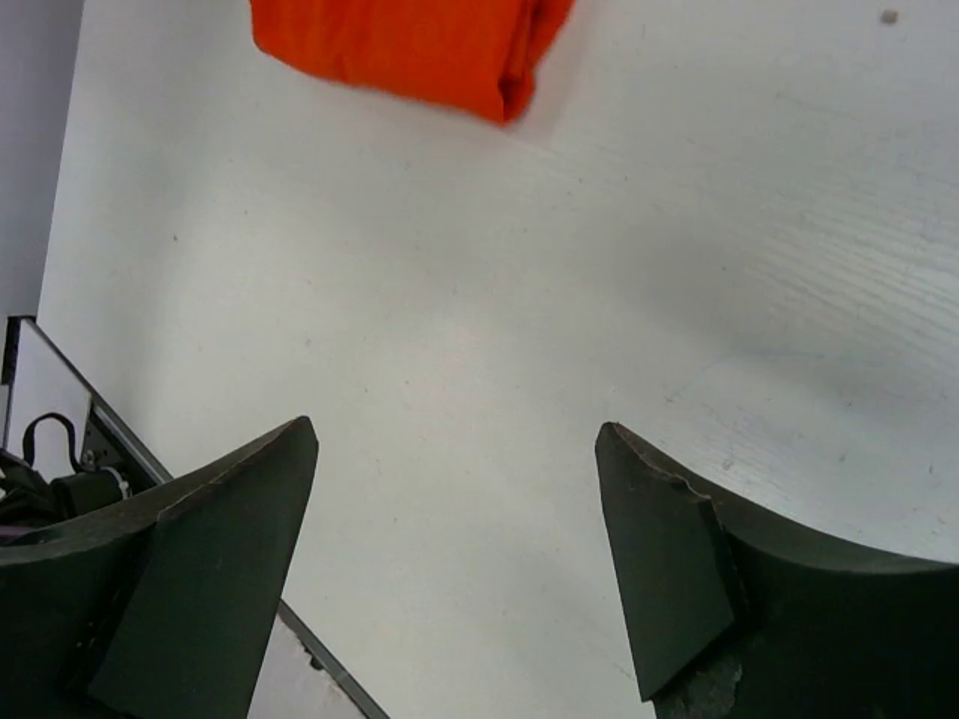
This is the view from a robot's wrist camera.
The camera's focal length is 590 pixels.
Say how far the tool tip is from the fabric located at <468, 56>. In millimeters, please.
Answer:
I estimate 250mm.
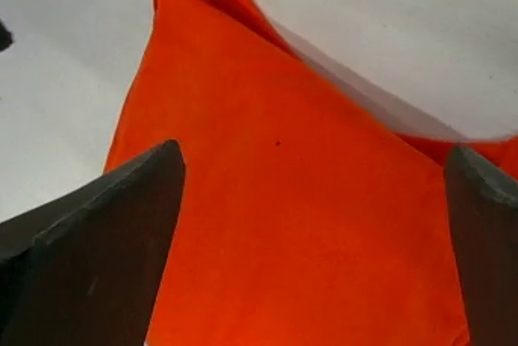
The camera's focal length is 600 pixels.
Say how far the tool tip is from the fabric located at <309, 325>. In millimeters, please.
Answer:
I estimate 139mm.
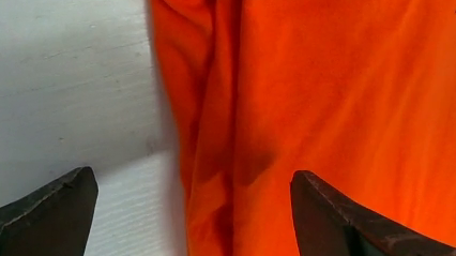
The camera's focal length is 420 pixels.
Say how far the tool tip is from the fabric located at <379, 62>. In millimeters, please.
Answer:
I estimate 88mm.
